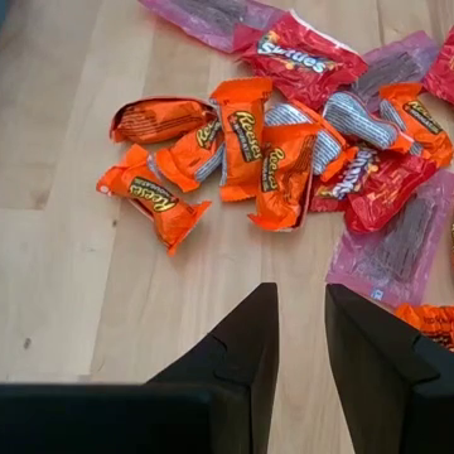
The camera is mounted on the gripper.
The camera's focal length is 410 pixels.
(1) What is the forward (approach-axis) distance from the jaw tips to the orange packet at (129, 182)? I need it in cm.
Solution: 14.8
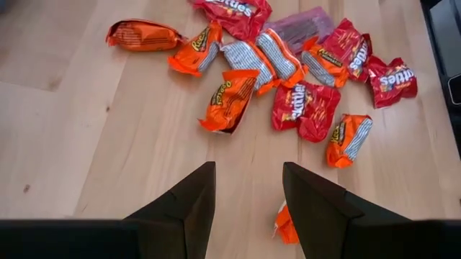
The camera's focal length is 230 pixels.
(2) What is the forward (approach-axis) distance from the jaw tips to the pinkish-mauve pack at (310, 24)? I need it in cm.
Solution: 23.9
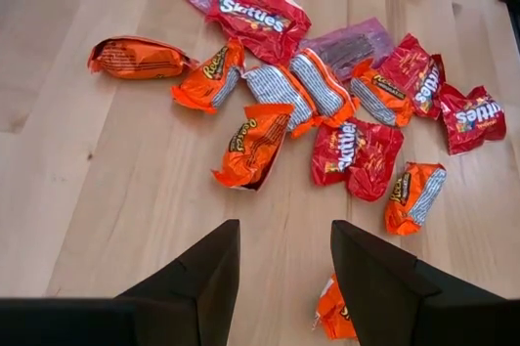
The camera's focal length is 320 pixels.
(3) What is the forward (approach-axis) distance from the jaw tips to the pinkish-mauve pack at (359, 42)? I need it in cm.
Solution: 24.4
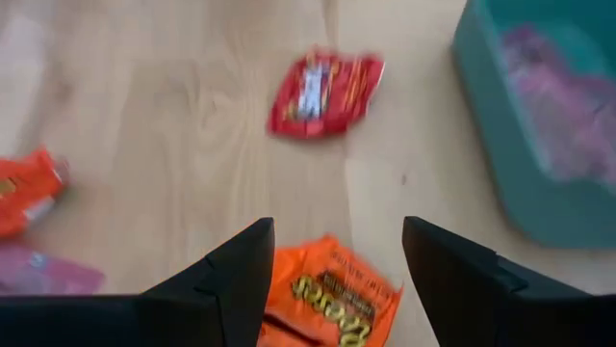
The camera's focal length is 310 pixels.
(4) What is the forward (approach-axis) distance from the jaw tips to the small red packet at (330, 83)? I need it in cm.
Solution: 11.4
